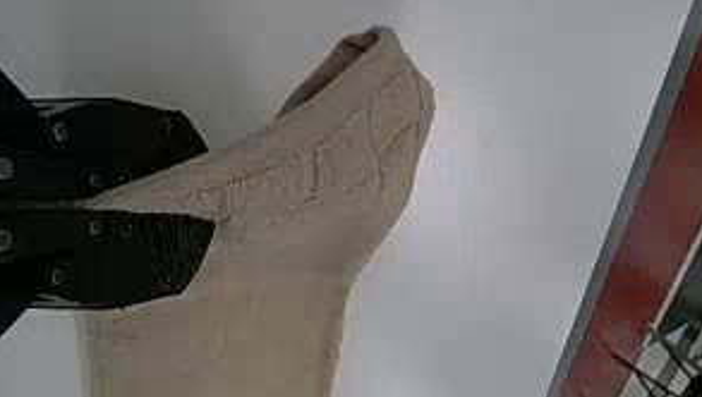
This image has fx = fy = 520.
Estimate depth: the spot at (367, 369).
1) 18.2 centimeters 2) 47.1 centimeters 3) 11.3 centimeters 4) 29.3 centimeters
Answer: 2) 47.1 centimeters
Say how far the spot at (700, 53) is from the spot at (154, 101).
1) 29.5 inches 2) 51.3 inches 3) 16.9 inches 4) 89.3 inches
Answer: 4) 89.3 inches
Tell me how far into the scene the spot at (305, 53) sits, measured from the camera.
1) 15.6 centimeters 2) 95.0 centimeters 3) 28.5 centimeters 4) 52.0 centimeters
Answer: 3) 28.5 centimeters
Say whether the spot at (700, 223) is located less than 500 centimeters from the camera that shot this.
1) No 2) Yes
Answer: 2) Yes
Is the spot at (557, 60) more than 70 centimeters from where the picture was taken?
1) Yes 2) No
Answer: 2) No
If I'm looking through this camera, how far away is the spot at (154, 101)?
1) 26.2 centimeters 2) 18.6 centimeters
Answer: 1) 26.2 centimeters
